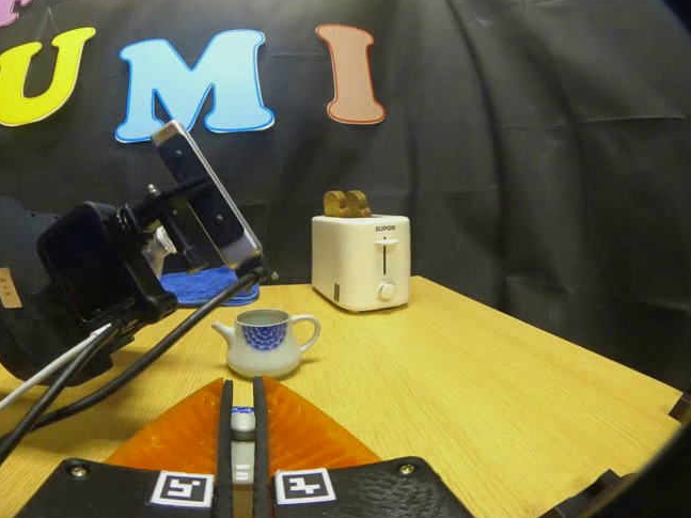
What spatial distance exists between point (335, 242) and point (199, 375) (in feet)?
1.07

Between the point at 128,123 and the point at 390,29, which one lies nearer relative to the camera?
the point at 128,123

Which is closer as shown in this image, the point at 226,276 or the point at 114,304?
the point at 114,304

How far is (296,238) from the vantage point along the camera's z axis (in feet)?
2.39

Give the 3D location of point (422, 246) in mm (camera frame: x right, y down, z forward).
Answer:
(189, -32, 819)

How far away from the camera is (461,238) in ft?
2.60

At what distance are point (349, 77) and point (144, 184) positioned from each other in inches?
21.67

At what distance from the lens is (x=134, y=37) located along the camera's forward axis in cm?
52.8

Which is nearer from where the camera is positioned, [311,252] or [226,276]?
[226,276]

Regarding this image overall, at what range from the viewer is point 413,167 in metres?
0.79

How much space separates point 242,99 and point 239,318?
1.804ft

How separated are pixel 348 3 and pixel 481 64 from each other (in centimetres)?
39.2

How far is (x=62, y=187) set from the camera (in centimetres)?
53.6

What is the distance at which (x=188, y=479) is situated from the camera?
0.06 metres

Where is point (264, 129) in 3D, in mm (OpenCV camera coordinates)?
(-159, -310, 660)

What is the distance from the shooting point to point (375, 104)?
739mm

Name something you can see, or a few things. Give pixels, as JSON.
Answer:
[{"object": "teapot lid", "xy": [244, 423]}]

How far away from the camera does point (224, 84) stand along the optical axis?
0.61m
